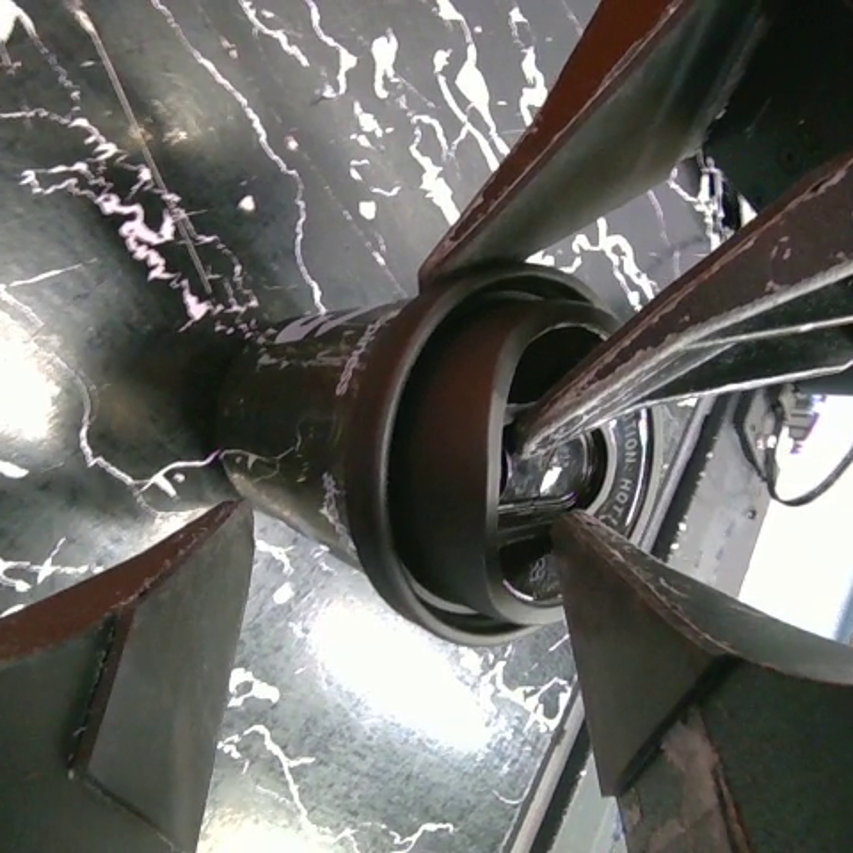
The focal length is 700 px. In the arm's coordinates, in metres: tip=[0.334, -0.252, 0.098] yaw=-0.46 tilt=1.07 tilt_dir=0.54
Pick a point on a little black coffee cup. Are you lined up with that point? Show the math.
Little black coffee cup: pixel (281, 400)
Spot straight below the gripper: (407, 522)
Offset right in the picture ≈ -0.008 m
Offset up in the picture ≈ 0.026 m
Picture right, in the arm's axes = (cos(yaw), sin(yaw)) = (cos(-0.46), sin(-0.46)) = (0.896, -0.444)
Picture up, in the arm's axes = (-sin(yaw), cos(yaw)) = (0.444, 0.896)
Move = offset right · picture right + offset up · picture up = -0.008 · (0.896, -0.444) + 0.026 · (0.444, 0.896) = (0.004, 0.027) m
Goal = tip + move = (0.334, -0.252) + (0.004, 0.027) = (0.338, -0.225) m
Length of the move = √(0.004² + 0.027²) = 0.027 m
Lined up (within 0.02 m)? 0.027 ≥ 0.02, so no
